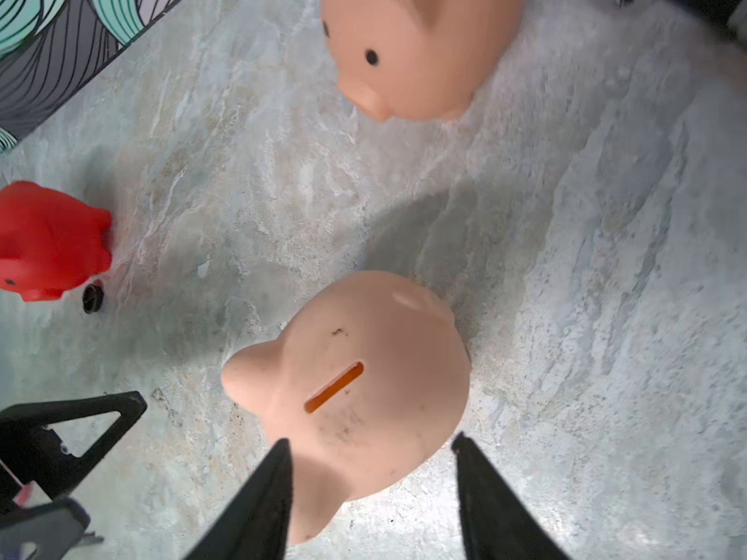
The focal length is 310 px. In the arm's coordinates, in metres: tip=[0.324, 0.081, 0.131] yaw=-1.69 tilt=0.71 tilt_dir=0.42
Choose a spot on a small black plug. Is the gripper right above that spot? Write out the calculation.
Small black plug: pixel (93, 297)
Where the gripper would land: (407, 420)
Error right in the picture ≈ -0.425 m
Error up in the picture ≈ 0.063 m
Picture right, in the arm's axes = (cos(yaw), sin(yaw)) = (cos(-1.69), sin(-1.69)) = (-0.119, -0.993)
Picture up, in the arm's axes = (-sin(yaw), cos(yaw)) = (0.993, -0.119)
Move = error right * picture right + error up * picture up = -0.425 * (-0.119, -0.993) + 0.063 * (0.993, -0.119) = (0.113, 0.415) m
Goal = tip + move = (0.324, 0.081) + (0.113, 0.415) = (0.437, 0.496) m
Length of the move = sqrt(0.113^2 + 0.415^2) = 0.430 m
Lined up (within 0.02 m)? 0.430 >= 0.02, so no
